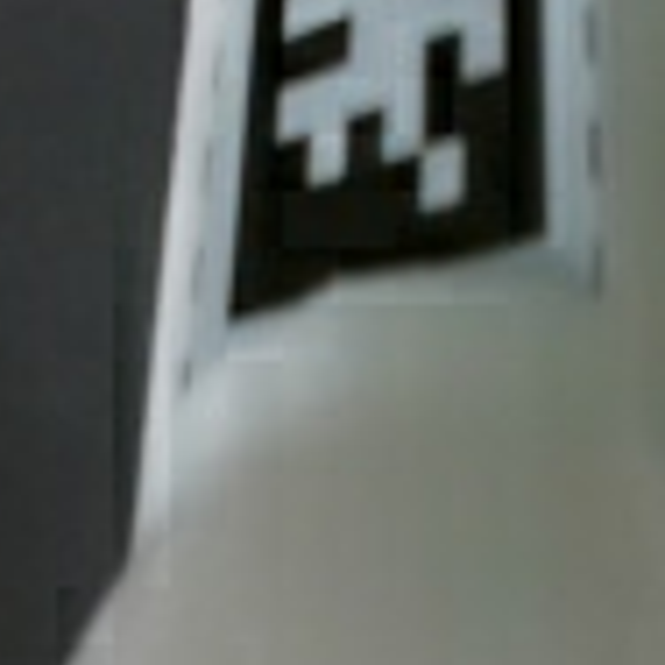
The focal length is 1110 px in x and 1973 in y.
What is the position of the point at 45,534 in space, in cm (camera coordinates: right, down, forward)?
(-7.8, 3.1, 30.6)

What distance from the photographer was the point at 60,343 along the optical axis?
27.3cm

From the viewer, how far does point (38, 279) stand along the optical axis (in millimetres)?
264

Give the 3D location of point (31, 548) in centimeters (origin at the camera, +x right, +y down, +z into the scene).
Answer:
(-8.3, 3.4, 31.0)

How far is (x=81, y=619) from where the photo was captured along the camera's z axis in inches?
12.71

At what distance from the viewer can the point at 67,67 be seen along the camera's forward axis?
0.774 ft

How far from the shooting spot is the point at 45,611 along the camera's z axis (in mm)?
322

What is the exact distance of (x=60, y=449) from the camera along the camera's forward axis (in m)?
0.290

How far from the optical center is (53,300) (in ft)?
0.874

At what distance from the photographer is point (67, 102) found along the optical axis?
0.788 ft

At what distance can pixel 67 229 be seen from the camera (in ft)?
0.841
